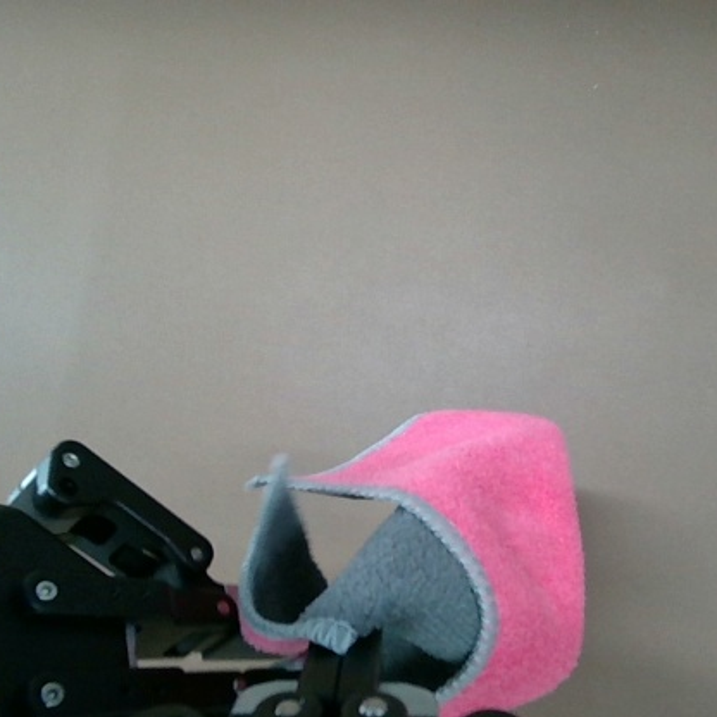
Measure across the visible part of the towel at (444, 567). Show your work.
True size ≈ 10.3 cm
Opposite edges: (243, 567), (581, 567)
Size in pixels = 581 - 243 = 338 px
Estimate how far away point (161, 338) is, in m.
0.545
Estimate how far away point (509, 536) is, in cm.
18.8
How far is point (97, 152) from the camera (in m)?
0.577
